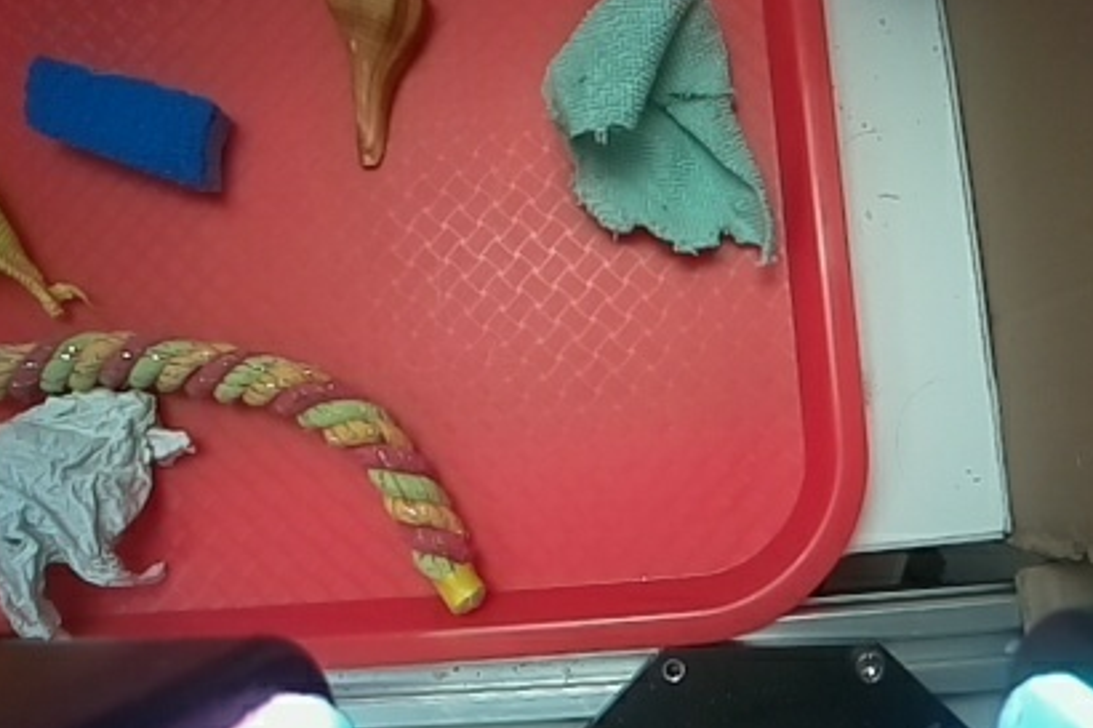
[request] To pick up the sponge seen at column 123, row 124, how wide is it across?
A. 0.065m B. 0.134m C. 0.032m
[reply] C.
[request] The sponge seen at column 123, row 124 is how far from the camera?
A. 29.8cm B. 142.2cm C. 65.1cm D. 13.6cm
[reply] A.
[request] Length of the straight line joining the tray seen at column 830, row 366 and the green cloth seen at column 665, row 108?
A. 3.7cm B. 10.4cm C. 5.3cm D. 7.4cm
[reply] B.
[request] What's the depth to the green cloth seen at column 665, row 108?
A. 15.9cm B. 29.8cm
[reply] B.
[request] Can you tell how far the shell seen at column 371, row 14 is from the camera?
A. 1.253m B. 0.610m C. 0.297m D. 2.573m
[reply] C.
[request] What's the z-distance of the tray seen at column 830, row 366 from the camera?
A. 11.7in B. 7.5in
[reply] A.
